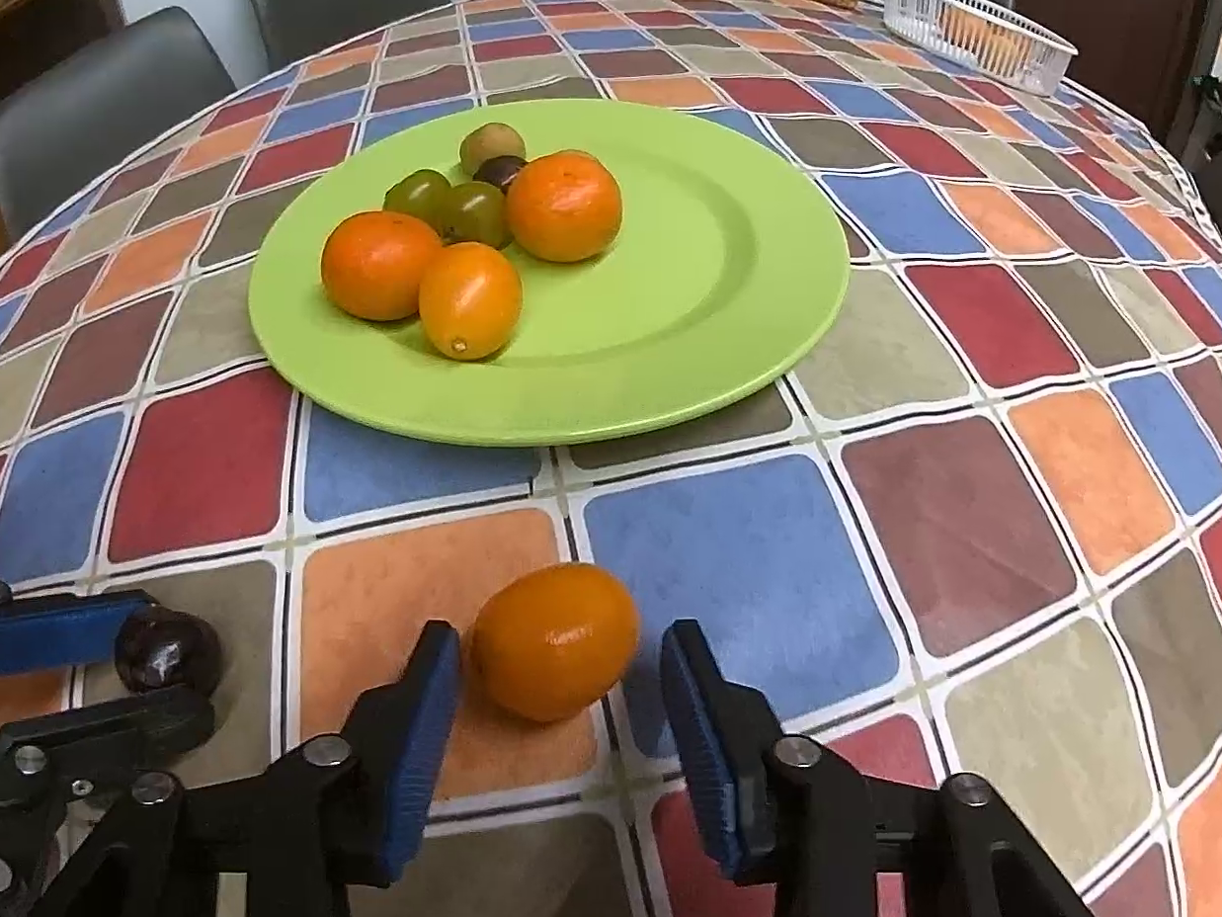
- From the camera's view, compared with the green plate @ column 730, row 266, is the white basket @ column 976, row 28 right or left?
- Right.
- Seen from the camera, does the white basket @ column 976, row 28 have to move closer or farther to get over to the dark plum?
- Closer.
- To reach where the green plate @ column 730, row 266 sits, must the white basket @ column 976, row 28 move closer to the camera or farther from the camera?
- Closer.
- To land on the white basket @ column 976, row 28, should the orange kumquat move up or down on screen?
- Up.
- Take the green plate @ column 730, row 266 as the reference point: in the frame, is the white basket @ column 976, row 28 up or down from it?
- Up.
